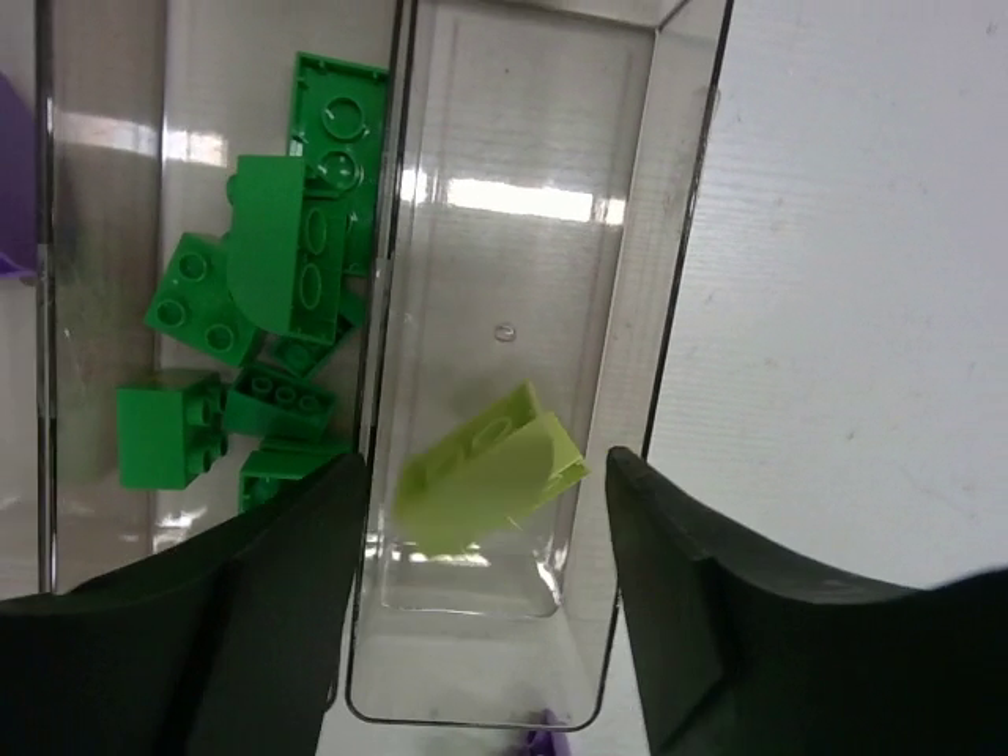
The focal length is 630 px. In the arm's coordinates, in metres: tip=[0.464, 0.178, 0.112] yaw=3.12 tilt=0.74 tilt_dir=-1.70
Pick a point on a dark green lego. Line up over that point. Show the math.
Dark green lego: at (169, 413)
Where the gripper would land: (472, 404)
Gap right in the image ≈ -0.091 m
Gap up in the image ≈ 0.006 m
Image right, in the arm's axes = (cos(yaw), sin(yaw)) = (cos(3.12), sin(3.12)) = (-1.000, 0.022)
Image up, in the arm's axes = (-sin(yaw), cos(yaw)) = (-0.022, -1.000)
Move = gap right × image right + gap up × image up = -0.091 × (-1.000, 0.022) + 0.006 × (-0.022, -1.000) = (0.091, -0.008) m
New position = tip + move = (0.464, 0.178) + (0.091, -0.008) = (0.555, 0.170) m
Distance to move = √(0.091² + (-0.008)²) = 0.091 m
Lined up to begin with (within 0.02 m)? 0.091 ≥ 0.02, so no
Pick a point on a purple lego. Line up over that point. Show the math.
Purple lego: at (19, 161)
Where the gripper would land: (472, 404)
Gap right in the image ≈ -0.133 m
Gap up in the image ≈ 0.080 m
Image right, in the arm's axes = (cos(yaw), sin(yaw)) = (cos(3.12), sin(3.12)) = (-1.000, 0.022)
Image up, in the arm's axes = (-sin(yaw), cos(yaw)) = (-0.022, -1.000)
Move = gap right × image right + gap up × image up = -0.133 × (-1.000, 0.022) + 0.080 × (-0.022, -1.000) = (0.131, -0.083) m
New position = tip + move = (0.464, 0.178) + (0.131, -0.083) = (0.595, 0.095) m
Distance to move = √(0.131² + (-0.083)²) = 0.155 m
Lined up to begin with (within 0.02 m)? 0.155 ≥ 0.02, so no
